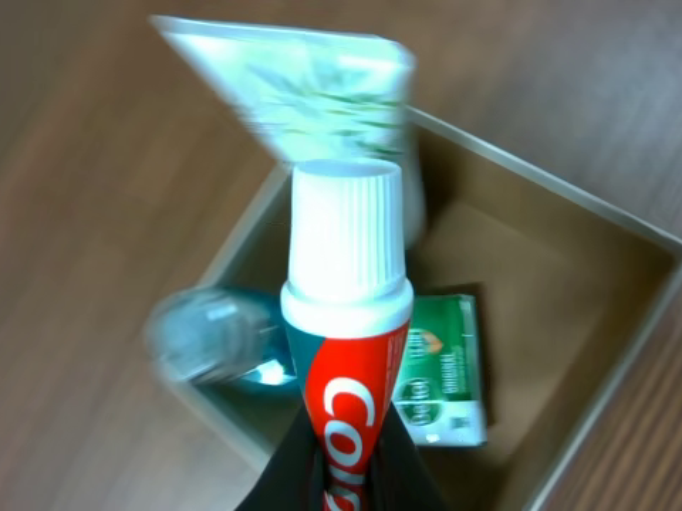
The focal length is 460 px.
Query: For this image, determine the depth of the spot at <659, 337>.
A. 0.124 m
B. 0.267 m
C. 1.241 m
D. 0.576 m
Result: B.
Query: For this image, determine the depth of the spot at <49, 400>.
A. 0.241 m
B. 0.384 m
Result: B.
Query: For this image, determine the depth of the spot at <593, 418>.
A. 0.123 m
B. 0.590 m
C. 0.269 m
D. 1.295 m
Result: C.
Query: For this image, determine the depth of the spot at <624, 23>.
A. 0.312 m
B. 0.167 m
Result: A.
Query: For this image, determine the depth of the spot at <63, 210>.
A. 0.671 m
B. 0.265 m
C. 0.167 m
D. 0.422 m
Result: D.
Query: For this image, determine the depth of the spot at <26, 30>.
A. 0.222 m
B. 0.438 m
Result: B.
